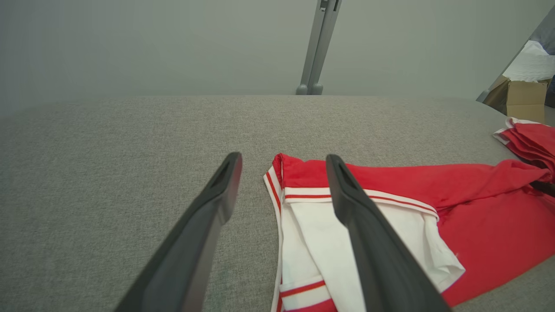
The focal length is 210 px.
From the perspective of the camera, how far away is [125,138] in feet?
0.771

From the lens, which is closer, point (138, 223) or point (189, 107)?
point (138, 223)

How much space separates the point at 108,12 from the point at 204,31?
18.0 centimetres

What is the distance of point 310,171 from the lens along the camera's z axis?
0.726 feet

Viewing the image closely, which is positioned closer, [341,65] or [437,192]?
[437,192]

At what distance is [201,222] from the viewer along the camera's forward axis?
7.1cm

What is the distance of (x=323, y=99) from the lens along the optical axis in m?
0.372

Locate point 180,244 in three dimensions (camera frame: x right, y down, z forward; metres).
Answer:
(-0.029, 0.028, 0.064)

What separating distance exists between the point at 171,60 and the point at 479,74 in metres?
1.024

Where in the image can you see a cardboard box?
[524, 100]

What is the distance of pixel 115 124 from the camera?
0.251 metres

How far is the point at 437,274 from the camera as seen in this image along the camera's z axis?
0.557ft

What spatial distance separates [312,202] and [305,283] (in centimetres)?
6.8

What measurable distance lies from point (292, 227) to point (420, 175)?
0.168 m

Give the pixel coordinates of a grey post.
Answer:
[318,47]

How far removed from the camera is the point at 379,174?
236mm

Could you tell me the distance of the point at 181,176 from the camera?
0.677 feet

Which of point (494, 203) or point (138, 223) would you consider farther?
point (494, 203)

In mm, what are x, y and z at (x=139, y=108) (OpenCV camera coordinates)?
(-182, -55, 280)
